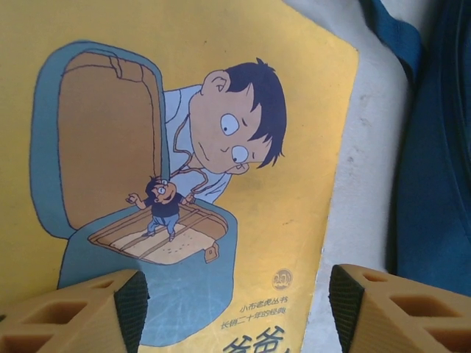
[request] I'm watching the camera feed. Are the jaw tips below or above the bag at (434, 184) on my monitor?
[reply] The jaw tips appear below the bag at (434, 184) in the picture.
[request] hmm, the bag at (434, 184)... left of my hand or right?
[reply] Right, no doubt.
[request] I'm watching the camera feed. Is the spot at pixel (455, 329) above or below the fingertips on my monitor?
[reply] In the 2D image, the spot at pixel (455, 329) is below the fingertips.
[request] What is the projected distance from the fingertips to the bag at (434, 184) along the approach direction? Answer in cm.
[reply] Something like 8.7 cm.
